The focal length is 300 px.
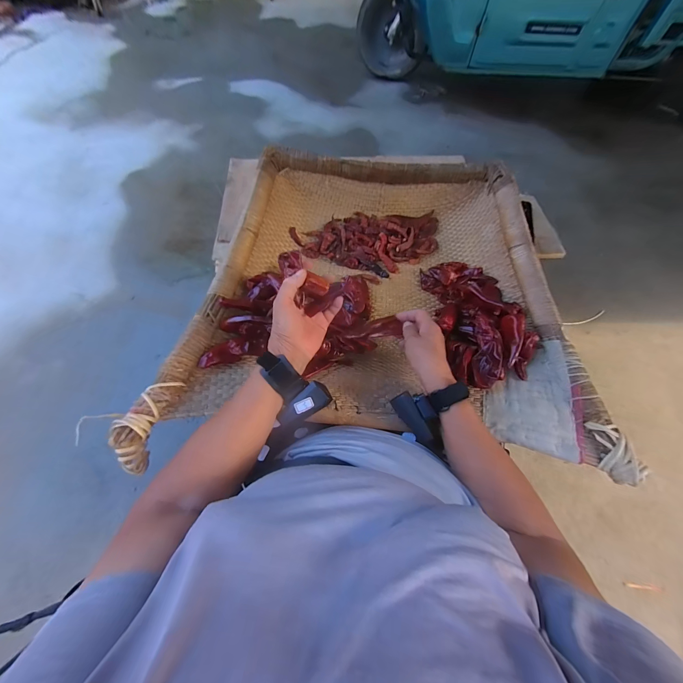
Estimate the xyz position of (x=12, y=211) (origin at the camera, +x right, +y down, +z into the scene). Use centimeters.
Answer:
(-148.9, -58.8, 137.7)

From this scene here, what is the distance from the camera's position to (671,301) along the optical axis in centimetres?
118.5

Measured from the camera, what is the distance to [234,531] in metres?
0.229

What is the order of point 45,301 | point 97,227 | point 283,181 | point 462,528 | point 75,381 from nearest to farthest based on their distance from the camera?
1. point 462,528
2. point 283,181
3. point 75,381
4. point 45,301
5. point 97,227

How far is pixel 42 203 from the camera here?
4.721 ft

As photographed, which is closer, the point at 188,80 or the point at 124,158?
the point at 124,158

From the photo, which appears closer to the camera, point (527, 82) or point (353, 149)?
point (353, 149)

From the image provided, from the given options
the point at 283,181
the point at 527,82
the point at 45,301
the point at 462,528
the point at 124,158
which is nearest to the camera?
the point at 462,528

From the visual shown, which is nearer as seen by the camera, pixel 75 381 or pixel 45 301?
pixel 75 381

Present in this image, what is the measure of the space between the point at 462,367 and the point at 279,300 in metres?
0.310

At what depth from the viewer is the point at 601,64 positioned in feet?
5.406

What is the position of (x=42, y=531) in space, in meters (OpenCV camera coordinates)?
(-0.847, 0.538, 0.861)

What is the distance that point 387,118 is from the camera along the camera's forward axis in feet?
6.561

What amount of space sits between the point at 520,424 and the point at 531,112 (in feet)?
7.486

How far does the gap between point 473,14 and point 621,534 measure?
7.390ft

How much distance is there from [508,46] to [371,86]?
34.32 inches

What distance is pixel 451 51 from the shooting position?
65.06 inches

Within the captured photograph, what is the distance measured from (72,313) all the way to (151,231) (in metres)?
0.463

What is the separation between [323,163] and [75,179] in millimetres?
1603

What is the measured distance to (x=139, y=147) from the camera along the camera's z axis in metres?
1.679

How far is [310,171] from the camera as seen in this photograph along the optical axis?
70.1 centimetres

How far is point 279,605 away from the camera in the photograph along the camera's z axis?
0.181m

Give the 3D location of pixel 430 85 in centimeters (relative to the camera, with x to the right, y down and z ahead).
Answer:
(58.5, -167.4, 199.4)
